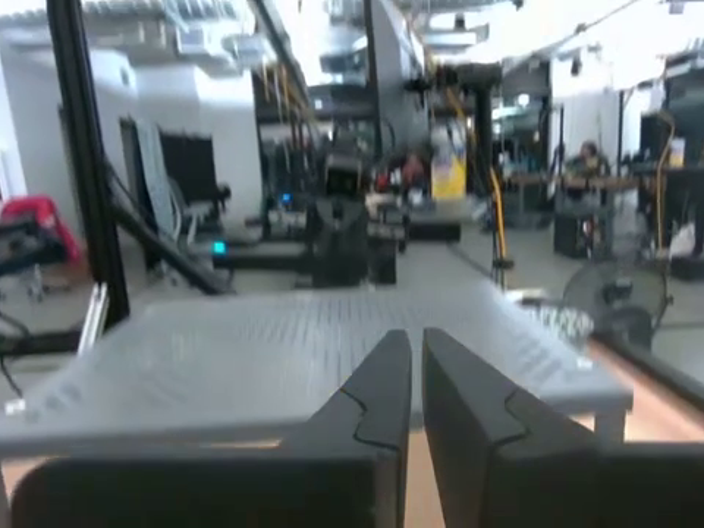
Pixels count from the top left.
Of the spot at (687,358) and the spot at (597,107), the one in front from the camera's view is the spot at (687,358).
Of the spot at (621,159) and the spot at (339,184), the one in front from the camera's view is the spot at (339,184).
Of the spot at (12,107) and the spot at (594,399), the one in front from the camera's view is the spot at (594,399).
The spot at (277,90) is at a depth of 4.88 m.
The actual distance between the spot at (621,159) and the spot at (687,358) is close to 2.94 m.
